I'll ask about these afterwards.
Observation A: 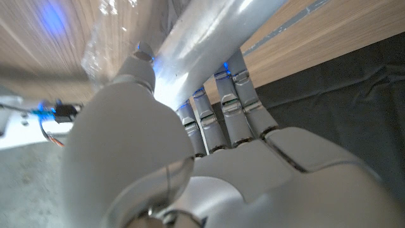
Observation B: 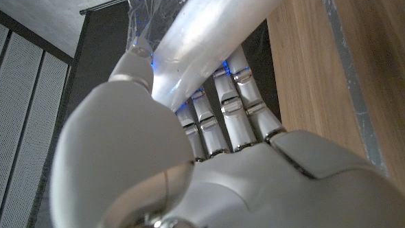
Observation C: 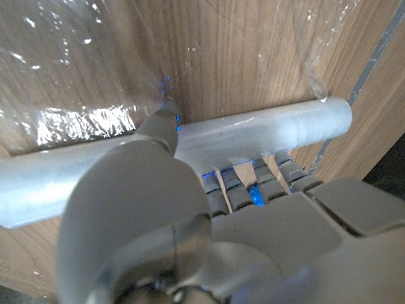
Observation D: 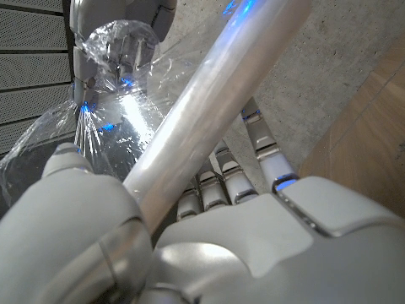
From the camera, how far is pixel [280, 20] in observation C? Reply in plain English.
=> From where the picture was taken, pixel [280, 20] in observation C is about 5.8 inches away.
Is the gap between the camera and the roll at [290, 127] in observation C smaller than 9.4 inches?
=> yes
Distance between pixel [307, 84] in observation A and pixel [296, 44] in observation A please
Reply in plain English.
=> distance from pixel [307, 84] in observation A to pixel [296, 44] in observation A is roughly 7.8 inches
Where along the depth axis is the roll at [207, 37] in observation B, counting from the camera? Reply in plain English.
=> In camera coordinates, the roll at [207, 37] in observation B has a depth of 3.7 inches.
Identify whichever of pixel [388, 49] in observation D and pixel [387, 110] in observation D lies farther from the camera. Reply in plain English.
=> Ranking pixel [388, 49] in observation D and pixel [387, 110] in observation D by depth, the farther comes out as pixel [388, 49] in observation D.
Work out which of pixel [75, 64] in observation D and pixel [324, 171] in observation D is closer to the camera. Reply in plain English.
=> In the comparison between pixel [75, 64] in observation D and pixel [324, 171] in observation D, the closer to the camera is pixel [75, 64] in observation D.
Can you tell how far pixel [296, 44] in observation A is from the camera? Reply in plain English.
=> The picture puts pixel [296, 44] in observation A at a depth of 11.4 inches.
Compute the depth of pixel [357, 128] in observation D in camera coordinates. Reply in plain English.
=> Relative to the camera, pixel [357, 128] in observation D sits at a depth of 18.0 inches.
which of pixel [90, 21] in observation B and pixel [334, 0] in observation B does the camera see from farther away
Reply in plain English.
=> Between pixel [334, 0] in observation B and pixel [90, 21] in observation B, the one that lies farther from the camera is pixel [90, 21] in observation B.
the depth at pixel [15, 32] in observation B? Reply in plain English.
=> The camera sees pixel [15, 32] in observation B at a depth of 39.6 inches.
